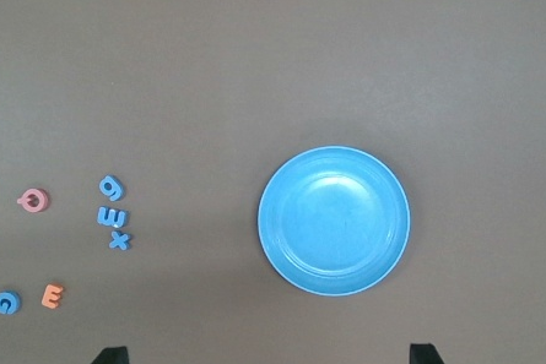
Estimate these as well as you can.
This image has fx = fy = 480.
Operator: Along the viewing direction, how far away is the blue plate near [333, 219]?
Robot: Around 64.0 centimeters.
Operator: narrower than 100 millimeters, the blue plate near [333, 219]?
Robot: No.
